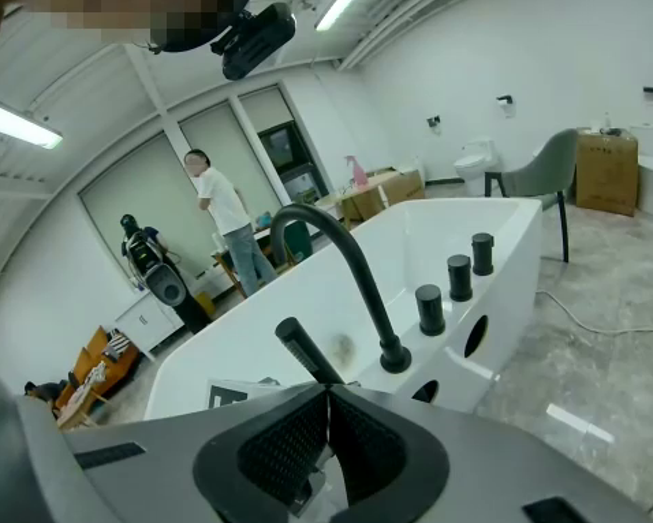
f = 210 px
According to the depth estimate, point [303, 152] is 3.12 m from the camera.
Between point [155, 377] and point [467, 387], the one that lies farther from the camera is point [155, 377].
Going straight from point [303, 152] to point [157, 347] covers 3.60 m.
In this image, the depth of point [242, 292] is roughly 2.01 m.
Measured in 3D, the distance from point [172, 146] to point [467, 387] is 3.49 m.
